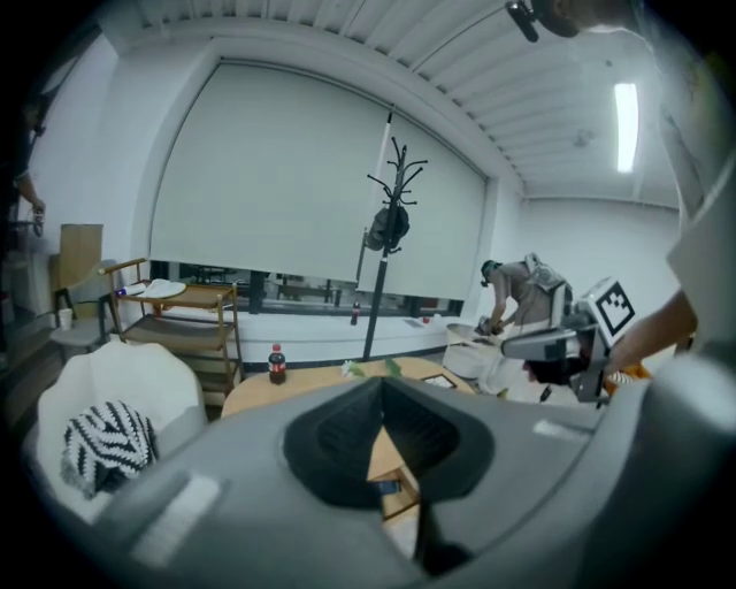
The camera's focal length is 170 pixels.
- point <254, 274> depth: 1139 millimeters.
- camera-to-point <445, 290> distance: 2101 millimeters.
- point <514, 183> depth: 2016 millimeters.
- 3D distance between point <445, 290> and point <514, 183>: 2070 millimeters.
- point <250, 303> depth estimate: 1156 millimeters.
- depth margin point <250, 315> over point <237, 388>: 705 millimeters.
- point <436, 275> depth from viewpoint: 1962 millimeters.
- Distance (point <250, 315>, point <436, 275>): 1892 millimeters.
